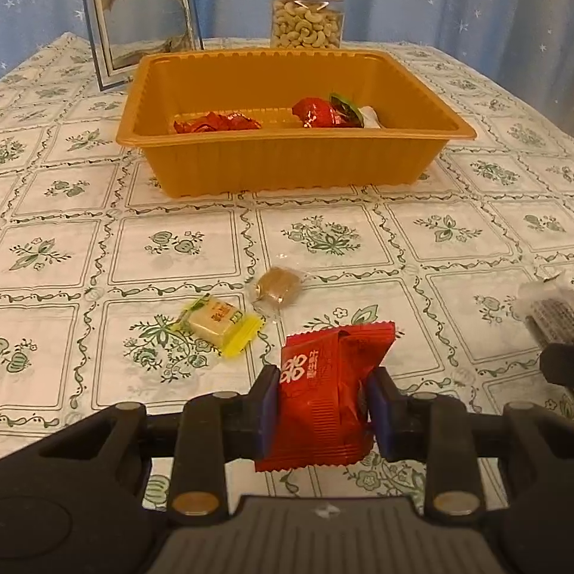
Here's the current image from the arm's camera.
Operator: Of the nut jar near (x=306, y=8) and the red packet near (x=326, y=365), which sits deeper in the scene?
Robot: the nut jar
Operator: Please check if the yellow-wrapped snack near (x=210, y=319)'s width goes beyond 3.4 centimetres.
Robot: no
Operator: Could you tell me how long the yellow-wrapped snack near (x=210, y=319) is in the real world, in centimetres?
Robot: about 3.8 centimetres
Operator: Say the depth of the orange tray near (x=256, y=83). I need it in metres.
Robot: about 0.446 metres
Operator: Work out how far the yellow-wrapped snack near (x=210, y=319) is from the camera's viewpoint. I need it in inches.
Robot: about 9.1 inches
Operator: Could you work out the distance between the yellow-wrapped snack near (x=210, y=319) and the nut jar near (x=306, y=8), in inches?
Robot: about 18.0 inches
